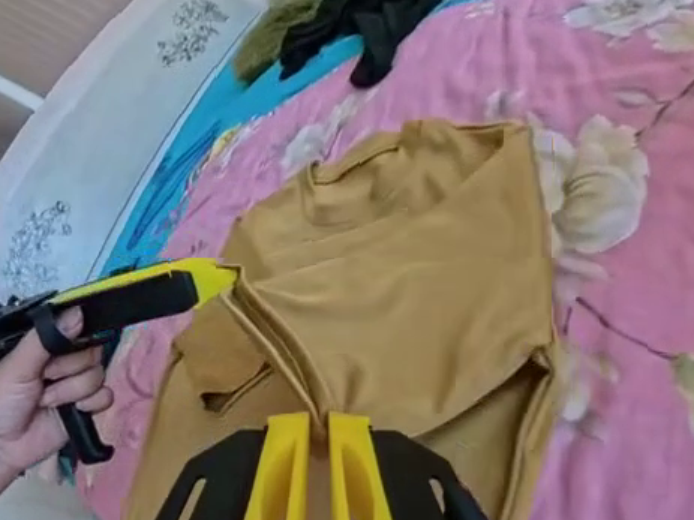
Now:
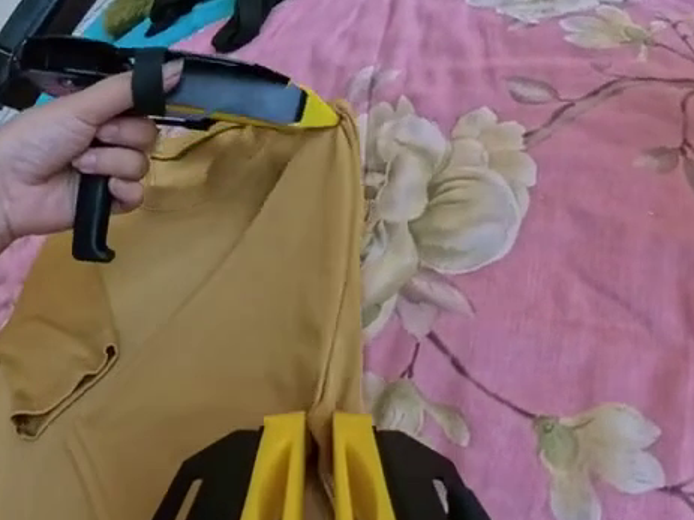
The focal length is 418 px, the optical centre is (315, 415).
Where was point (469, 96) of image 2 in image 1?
[584, 107]
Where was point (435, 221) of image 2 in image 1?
[571, 211]
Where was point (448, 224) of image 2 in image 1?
[582, 213]
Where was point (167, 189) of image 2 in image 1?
[332, 206]
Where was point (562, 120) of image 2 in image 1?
[663, 119]
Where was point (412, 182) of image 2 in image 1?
[551, 182]
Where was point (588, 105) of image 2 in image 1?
[682, 103]
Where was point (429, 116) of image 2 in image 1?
[555, 127]
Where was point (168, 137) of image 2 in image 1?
[328, 165]
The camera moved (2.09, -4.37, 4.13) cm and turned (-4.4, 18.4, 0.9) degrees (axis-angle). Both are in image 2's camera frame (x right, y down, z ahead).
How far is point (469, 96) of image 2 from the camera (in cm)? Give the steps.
Match in image 1: (584, 107)
Lens distortion: too large to triangulate
Depth ≈ 20.5 cm
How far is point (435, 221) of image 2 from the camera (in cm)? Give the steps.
Match in image 1: (571, 211)
Lens distortion: too large to triangulate
Depth ≈ 19.8 cm
